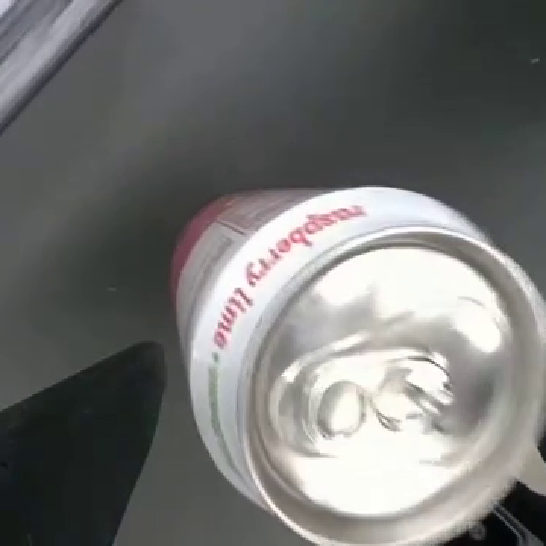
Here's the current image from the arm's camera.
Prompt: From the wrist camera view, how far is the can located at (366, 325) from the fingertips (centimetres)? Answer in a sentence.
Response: From the fingertips, the distance to the can located at (366, 325) comes to 4 centimetres.

